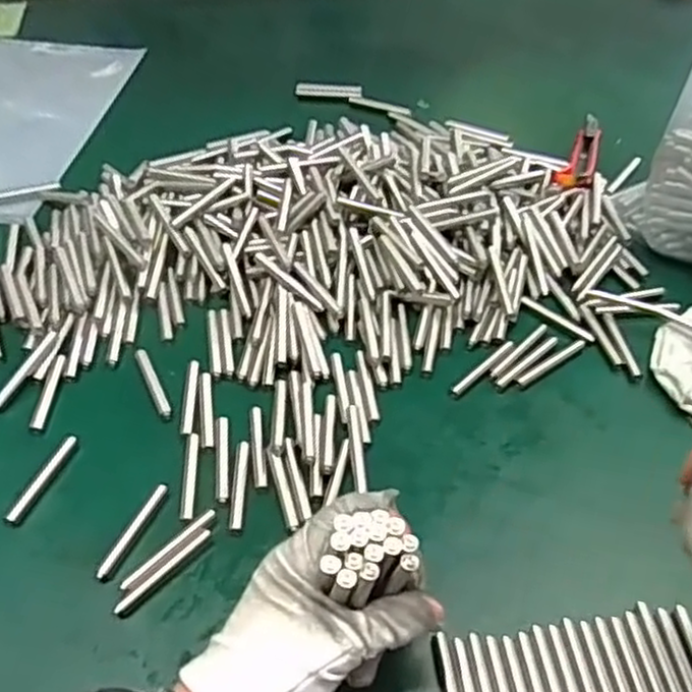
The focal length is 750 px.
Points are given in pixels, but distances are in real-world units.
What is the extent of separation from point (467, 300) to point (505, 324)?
0.034 meters

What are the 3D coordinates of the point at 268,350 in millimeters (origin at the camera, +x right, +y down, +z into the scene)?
(-49, 4, 492)

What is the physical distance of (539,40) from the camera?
0.840 m

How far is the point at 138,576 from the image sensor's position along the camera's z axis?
387 mm

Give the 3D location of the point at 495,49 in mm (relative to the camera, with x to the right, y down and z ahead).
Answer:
(168, -329, 855)

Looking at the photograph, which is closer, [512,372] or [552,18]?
[512,372]

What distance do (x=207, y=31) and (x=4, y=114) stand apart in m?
0.372

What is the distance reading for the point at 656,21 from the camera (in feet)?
2.655

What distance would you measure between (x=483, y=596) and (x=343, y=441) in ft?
0.405

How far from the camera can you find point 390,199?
22.69 inches

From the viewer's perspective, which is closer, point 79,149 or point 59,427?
point 59,427

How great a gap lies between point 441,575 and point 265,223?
295 mm

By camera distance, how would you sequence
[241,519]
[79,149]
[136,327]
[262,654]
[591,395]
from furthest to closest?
[79,149]
[136,327]
[591,395]
[241,519]
[262,654]

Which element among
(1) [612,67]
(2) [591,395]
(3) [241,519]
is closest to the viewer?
(3) [241,519]

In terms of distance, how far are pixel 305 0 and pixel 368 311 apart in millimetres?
636

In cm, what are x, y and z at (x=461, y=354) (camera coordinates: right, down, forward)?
(7.6, 0.6, 48.6)

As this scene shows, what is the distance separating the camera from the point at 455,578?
0.374m

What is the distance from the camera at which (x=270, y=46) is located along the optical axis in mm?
1005

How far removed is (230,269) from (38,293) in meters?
0.128

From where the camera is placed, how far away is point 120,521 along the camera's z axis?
415 mm

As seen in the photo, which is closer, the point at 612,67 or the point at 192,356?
the point at 192,356

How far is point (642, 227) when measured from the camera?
1.790ft

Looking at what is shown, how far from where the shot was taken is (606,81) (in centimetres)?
77.1
